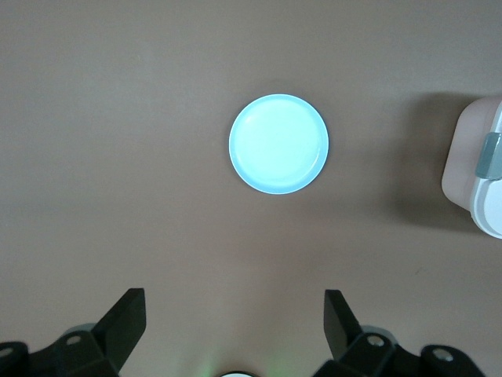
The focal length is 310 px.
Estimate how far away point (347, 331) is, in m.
0.12
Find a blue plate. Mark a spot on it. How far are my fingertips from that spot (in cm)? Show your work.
Where the fingertips would meet: at (234, 306), depth ≈ 16.4 cm
Blue plate: at (278, 143), depth ≈ 58.1 cm
Ahead = object depth - fingertip depth = 58.1 - 16.4 = 41.7 cm
Right of the fingertips ≈ 5.7 cm
Down from the fingertips ≈ -15.5 cm
Straight-line distance = sqrt(ahead^2 + right^2 + down^2) = sqrt(41.7^2 + 5.7^2 + (-15.5)^2) = 44.9 cm
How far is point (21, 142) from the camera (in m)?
0.61
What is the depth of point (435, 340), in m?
0.66
